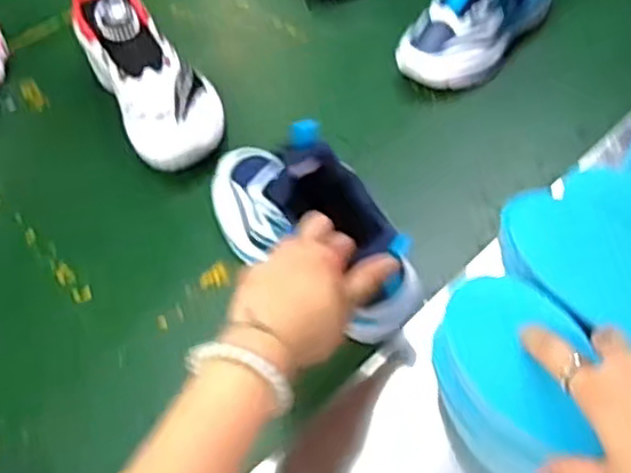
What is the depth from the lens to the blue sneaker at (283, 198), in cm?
59.6
